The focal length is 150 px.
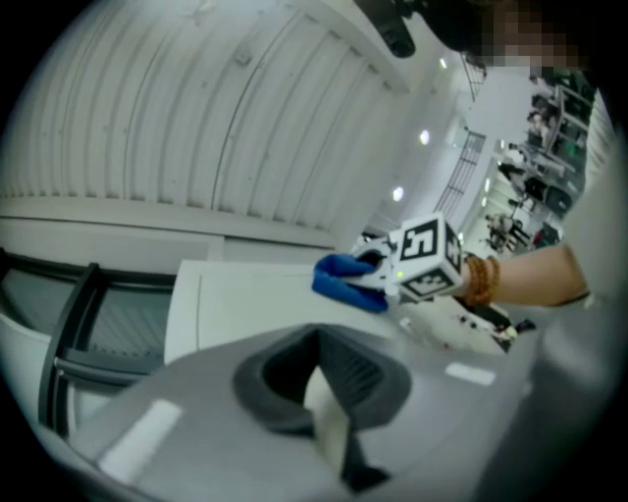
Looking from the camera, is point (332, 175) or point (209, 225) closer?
point (209, 225)

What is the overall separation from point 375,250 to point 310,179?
1.233m

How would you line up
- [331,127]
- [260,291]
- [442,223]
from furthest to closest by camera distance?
[331,127] > [260,291] > [442,223]

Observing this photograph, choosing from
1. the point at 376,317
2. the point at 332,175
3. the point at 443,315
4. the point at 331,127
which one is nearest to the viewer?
the point at 376,317

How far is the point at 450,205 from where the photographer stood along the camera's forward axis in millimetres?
4661

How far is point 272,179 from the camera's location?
1130 millimetres

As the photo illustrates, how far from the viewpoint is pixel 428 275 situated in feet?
0.435

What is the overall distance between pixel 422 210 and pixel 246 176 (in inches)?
272.32

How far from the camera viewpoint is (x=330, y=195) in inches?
57.98

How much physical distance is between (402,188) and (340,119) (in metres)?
5.565

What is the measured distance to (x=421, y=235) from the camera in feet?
0.504

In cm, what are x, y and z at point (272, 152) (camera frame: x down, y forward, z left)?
(-76.7, 100.2, 33.4)

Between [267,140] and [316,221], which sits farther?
[316,221]

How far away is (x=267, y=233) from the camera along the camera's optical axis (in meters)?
1.185

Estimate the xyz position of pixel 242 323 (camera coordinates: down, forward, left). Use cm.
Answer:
(7.8, 14.1, 7.8)

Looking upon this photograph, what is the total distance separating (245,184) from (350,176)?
1039mm

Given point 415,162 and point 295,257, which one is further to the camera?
point 415,162

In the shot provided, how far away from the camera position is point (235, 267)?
0.208m

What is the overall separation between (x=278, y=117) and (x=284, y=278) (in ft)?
4.045

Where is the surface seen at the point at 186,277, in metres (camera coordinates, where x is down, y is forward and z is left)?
(0.035, 0.152, 0.164)

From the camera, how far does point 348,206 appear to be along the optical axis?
5.075ft

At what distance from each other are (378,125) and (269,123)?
3.526 ft

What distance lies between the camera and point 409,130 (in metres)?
1.099
